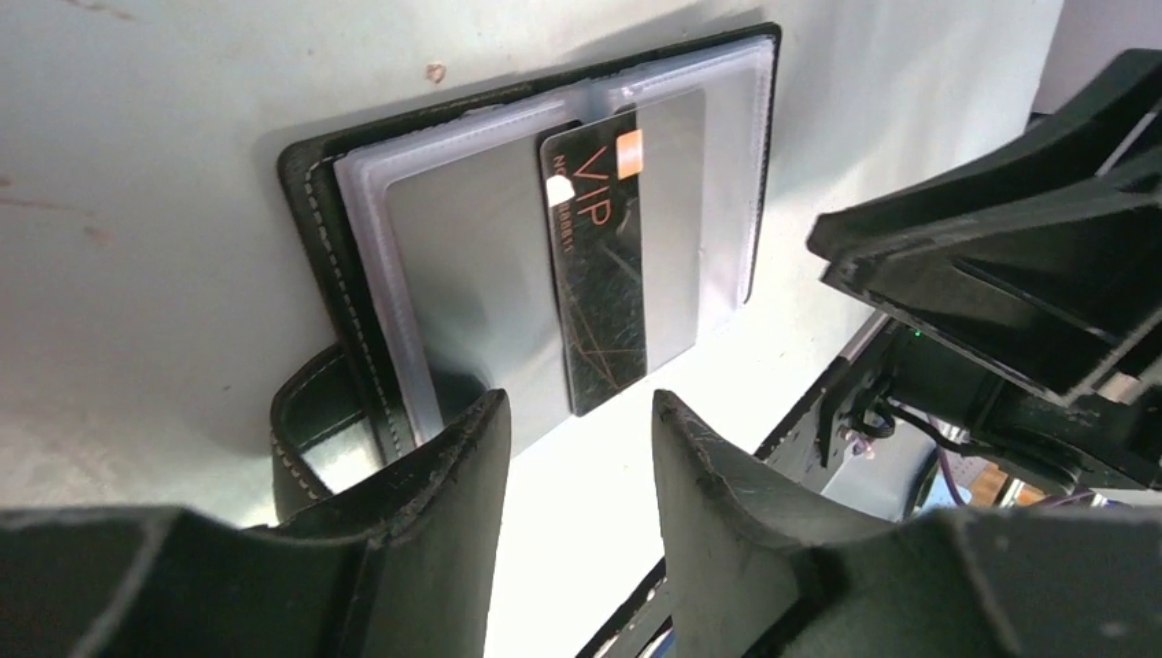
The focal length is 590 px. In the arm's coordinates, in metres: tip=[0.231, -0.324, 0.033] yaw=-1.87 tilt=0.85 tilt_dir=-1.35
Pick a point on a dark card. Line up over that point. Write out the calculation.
Dark card: at (591, 156)
Spot straight below the gripper: (534, 375)
Gap right in the picture ~ 0.016 m
Gap up in the picture ~ 0.056 m
Picture right, in the arm's axes = (cos(yaw), sin(yaw)) = (cos(-1.87), sin(-1.87)) = (-0.295, -0.956)
Picture up, in the arm's axes = (-sin(yaw), cos(yaw)) = (0.956, -0.295)
Move = gap right * picture right + gap up * picture up = 0.016 * (-0.295, -0.956) + 0.056 * (0.956, -0.295) = (0.049, -0.032) m
New position = tip + move = (0.231, -0.324) + (0.049, -0.032) = (0.280, -0.356) m
Distance to move = sqrt(0.049**2 + (-0.032)**2) = 0.059 m
Already lined up (within 0.02 m)? 0.059 >= 0.02, so no
